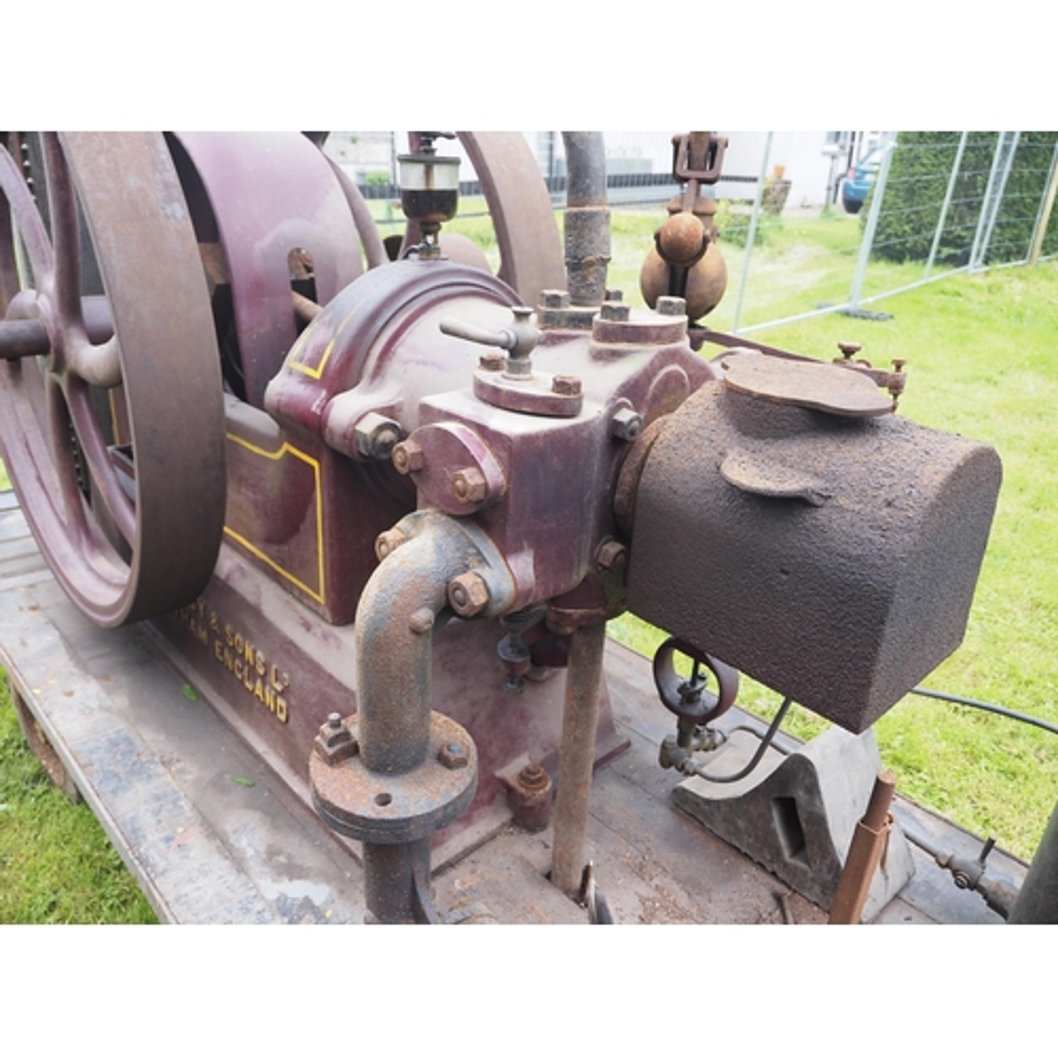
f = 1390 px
Input: Quick one: the spot at pixel [125, 807] nearer the lens than the rusty black fuel tank at [811, 534]?
A. No
B. Yes
Output: A. No
Input: Quick one: the metal pipe at [407, 680] nearer the lens than the spot at pixel [106, 210]?
A. No
B. Yes
Output: B. Yes
Input: Which is the more distant of the tank filler cap at [807, 386] and the spot at pixel [616, 874]?
A. the tank filler cap at [807, 386]
B. the spot at pixel [616, 874]
Output: B. the spot at pixel [616, 874]
Input: From the camera, how far is the spot at pixel [557, 434]?
A. 7.9 feet
B. 15.7 feet
C. 4.0 feet
D. 31.4 feet
Output: C. 4.0 feet
